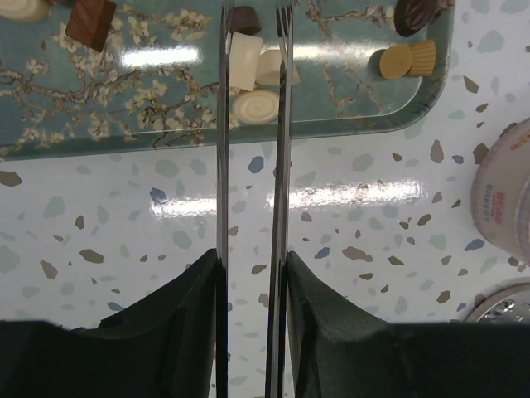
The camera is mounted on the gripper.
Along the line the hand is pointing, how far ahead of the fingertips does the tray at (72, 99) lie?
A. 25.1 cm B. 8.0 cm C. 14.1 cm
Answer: C
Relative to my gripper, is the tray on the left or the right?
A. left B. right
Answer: A
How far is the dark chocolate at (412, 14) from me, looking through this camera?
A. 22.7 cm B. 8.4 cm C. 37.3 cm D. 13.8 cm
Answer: A
